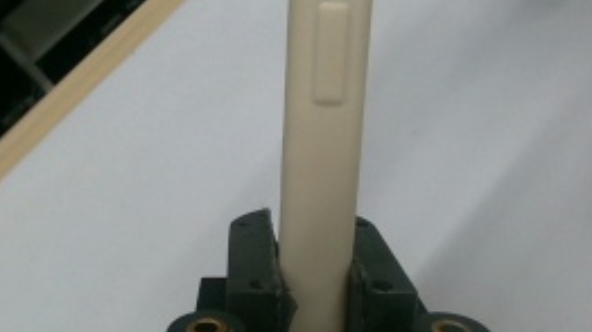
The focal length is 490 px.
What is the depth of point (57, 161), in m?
0.334
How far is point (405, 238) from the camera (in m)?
0.199
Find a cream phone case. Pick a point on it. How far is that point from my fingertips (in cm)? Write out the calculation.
Where the fingertips would meet: pixel (297, 254), depth ~ 11.4 cm
Cream phone case: pixel (326, 120), depth ~ 7.6 cm
Ahead = object depth - fingertip depth = 7.6 - 11.4 = -3.8 cm
Right of the fingertips ~ 0.1 cm
Down from the fingertips ~ -2.3 cm
Total distance = sqrt(ahead**2 + right**2 + down**2) = sqrt((-3.8)**2 + 0.1**2 + (-2.3)**2) = 4.4 cm
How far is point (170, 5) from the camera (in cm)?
38.8
